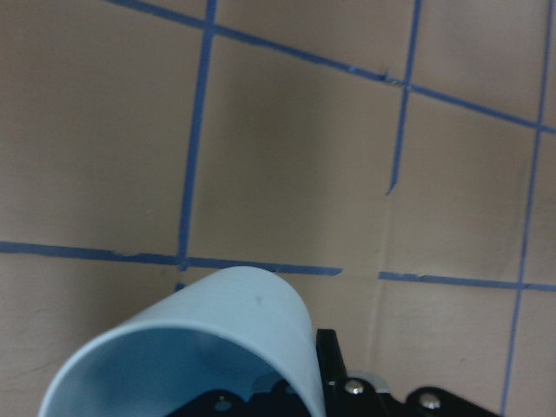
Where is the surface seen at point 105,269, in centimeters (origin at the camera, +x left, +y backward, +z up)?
(16.5, -37.9, -5.6)

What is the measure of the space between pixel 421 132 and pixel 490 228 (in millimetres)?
177

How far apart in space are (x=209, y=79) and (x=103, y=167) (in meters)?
0.134

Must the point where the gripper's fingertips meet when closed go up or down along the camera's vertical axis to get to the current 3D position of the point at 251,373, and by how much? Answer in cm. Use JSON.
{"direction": "down", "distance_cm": 3.3}

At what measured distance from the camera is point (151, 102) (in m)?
0.385

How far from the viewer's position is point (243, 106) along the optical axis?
16.50 inches

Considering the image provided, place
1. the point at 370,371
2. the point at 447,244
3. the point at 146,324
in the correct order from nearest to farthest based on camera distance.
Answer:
the point at 146,324 < the point at 370,371 < the point at 447,244

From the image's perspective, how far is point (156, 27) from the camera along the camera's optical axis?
0.383 m

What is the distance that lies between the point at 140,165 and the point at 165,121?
0.162 ft

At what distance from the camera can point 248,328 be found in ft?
0.423

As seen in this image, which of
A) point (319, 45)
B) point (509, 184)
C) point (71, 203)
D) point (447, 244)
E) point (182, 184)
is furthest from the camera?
point (509, 184)

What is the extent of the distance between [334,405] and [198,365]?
0.423 feet

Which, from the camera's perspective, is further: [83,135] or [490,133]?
[490,133]

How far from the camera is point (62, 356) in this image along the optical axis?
37.1 centimetres

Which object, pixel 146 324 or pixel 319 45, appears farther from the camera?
pixel 319 45

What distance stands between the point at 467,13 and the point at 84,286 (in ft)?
1.832

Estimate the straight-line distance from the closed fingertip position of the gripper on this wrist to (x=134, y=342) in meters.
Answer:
0.078

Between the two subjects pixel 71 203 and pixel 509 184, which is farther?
pixel 509 184

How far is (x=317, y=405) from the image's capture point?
0.364ft

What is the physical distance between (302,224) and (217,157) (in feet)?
0.396

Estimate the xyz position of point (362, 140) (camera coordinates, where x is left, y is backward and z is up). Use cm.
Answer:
(-9.7, -47.6, 8.2)

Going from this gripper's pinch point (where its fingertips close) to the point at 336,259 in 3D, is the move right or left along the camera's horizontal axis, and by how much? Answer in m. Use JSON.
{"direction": "right", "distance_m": 0.054}

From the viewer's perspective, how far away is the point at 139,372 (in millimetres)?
176

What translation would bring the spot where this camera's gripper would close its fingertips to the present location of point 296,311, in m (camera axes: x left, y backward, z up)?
(0.005, -0.017, 0.013)

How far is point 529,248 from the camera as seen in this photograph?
0.595m

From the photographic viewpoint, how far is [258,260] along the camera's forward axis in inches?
17.18

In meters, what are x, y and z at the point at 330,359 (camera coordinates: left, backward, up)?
(-0.017, -0.133, -0.049)
